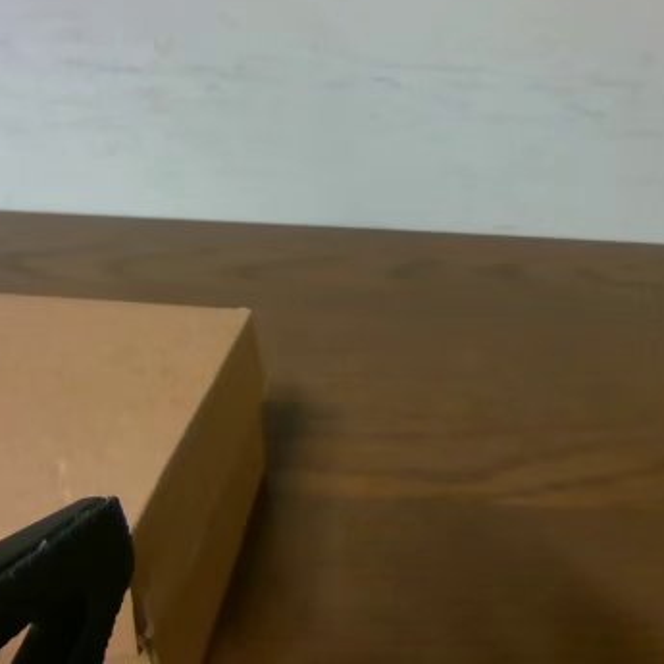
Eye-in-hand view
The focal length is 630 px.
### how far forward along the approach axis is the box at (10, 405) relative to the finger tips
10.4 centimeters

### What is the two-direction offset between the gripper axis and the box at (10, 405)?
14.0 centimeters left, 4.3 centimeters down

